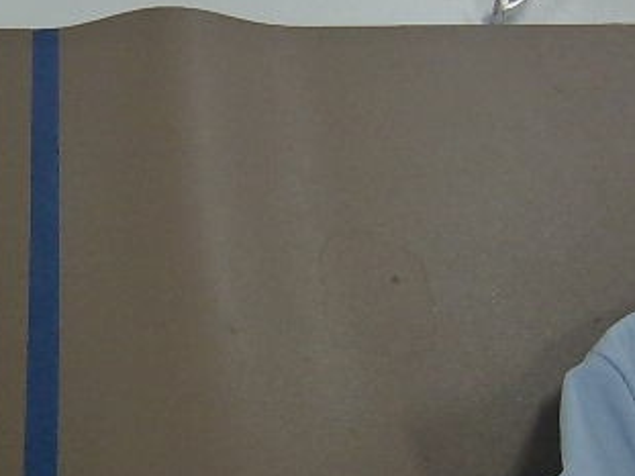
Question: Distance of the surface at column 56, row 391 relative to the surface at column 268, row 334 (mm)? Digits only.
Answer: 72

Question: Let me check the distance from the surface at column 7, row 195 to the surface at column 254, row 354. Report lengths in mm. Digits only.
Answer: 104

Question: Of the surface at column 56, row 391 and the surface at column 587, row 58, which one is farther from the camera?
Answer: surface at column 587, row 58

